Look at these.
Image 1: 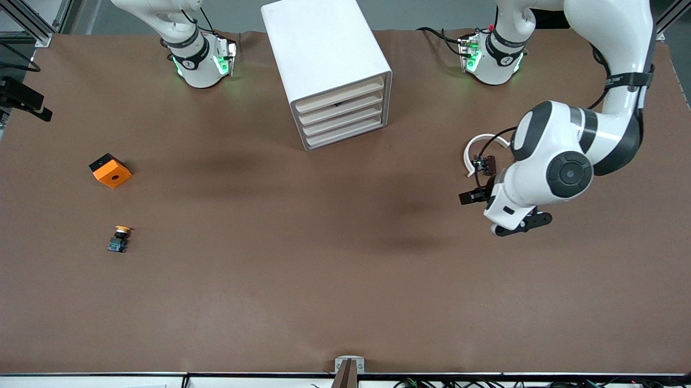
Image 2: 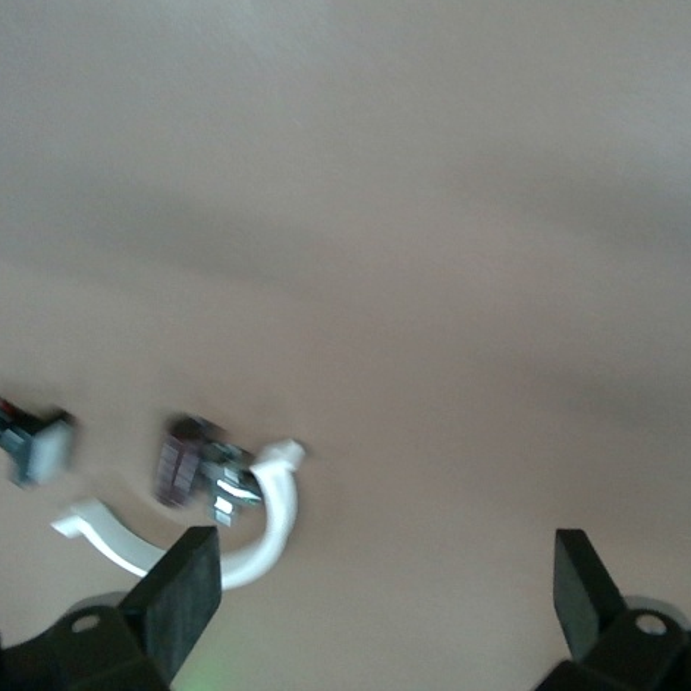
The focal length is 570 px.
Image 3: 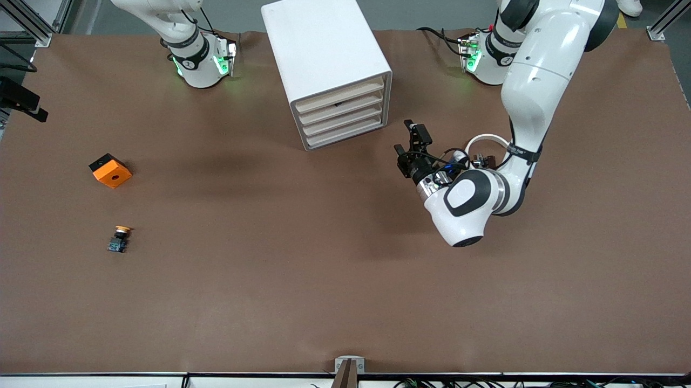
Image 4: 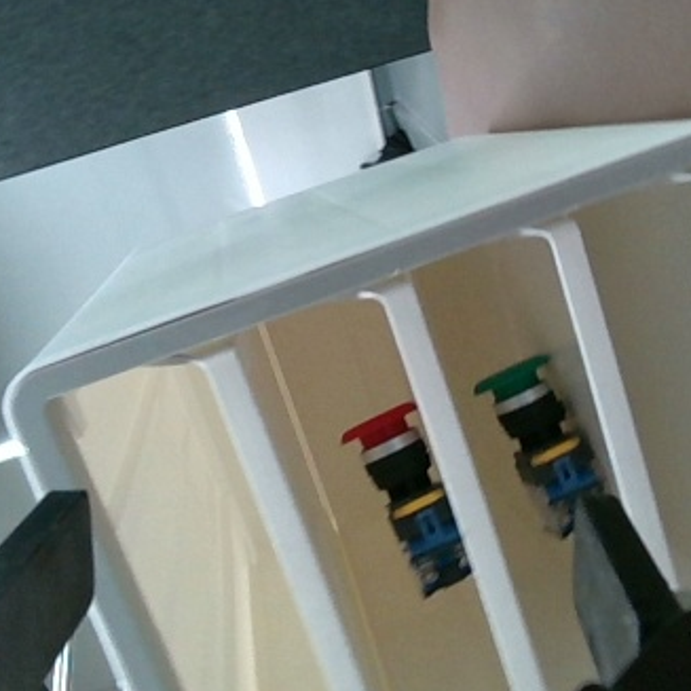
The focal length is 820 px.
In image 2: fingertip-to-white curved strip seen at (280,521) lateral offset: left: 91 millimetres
